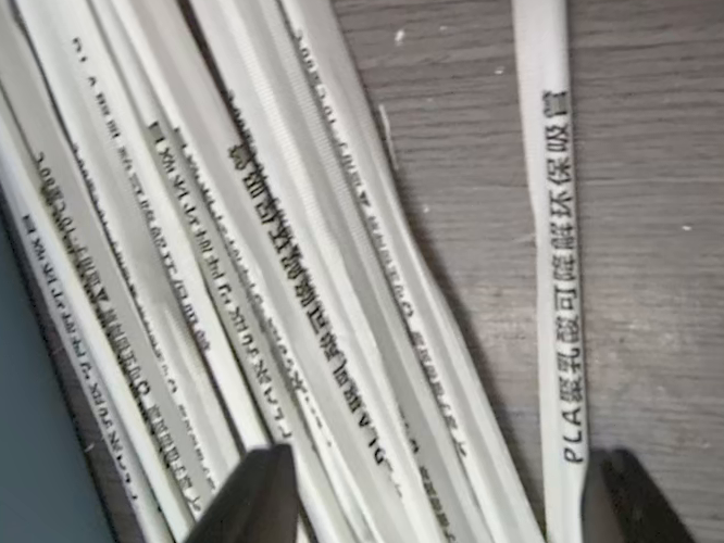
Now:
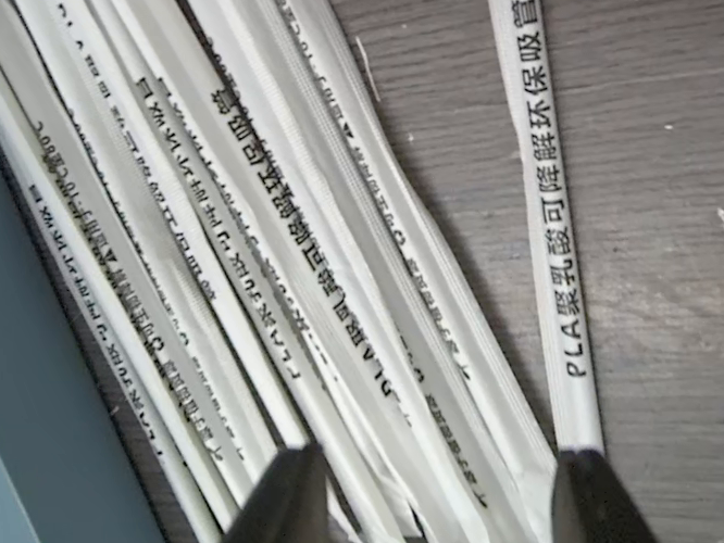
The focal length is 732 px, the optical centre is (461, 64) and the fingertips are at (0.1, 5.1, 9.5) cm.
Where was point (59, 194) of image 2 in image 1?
[54, 228]
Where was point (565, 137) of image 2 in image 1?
[582, 227]
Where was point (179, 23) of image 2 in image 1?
[200, 72]
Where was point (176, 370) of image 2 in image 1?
[160, 416]
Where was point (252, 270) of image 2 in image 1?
[251, 326]
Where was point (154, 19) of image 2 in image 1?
[175, 65]
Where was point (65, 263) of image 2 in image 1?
[53, 297]
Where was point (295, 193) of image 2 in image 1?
[304, 255]
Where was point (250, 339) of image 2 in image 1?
[242, 394]
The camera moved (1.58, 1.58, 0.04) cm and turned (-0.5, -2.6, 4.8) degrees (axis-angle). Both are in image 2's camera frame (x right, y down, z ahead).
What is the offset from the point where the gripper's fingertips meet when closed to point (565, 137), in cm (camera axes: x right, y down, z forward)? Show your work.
Same point in image 1: (582, 227)
Lens distortion: small, but non-square pixels can throw off triangulation
Estimated depth ≈ 18.0 cm
Right of the camera = (x - centre x) · depth / focal length = (565 - 461) · 18.0 / 732 = 2.6 cm
Down from the camera = (y - centre y) · depth / focal length = (137 - 64) · 18.0 / 732 = 1.8 cm
Offset = (right, down, depth) - fingertips = (2.6, 1.8, 18.0) - (0.1, 5.1, 9.5) = (2.5, -3.3, 8.5) cm
Between the fingers? no
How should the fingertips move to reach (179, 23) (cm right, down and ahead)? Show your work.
Same point in image 1: (200, 72)
Lens distortion: small
Corrected for the turn = (200, 72) rotated by (0.5, 2.6, -4.8) degrees = (238, 86)
Disparity in y = 86 - 23 = 63 px
Pixels from centre = 86 - 64 = 22 px
Depth = (focal length · move down - pixels from centre · move ahead) / disparity = (732 · 1.58 - 22 · 0.04) / 63 = (1156.56 - 0.88) / 63 = 1155.68 / 63 = 18.3 cm
Right of the camera = (x - centre x) · depth / focal length = (179 - 461) · 18.3 / 732 = -7.1 cm
Down from the camera = (y - centre y) · depth / focal length = (23 - 64) · 18.3 / 732 = -1.0 cm
Offset = (right, down, depth) - fingertips = (-7.1, -1.0, 18.3) - (0.1, 5.1, 9.5) = (-7.2, -6.1, 8.8) cm
Between the fingers? no
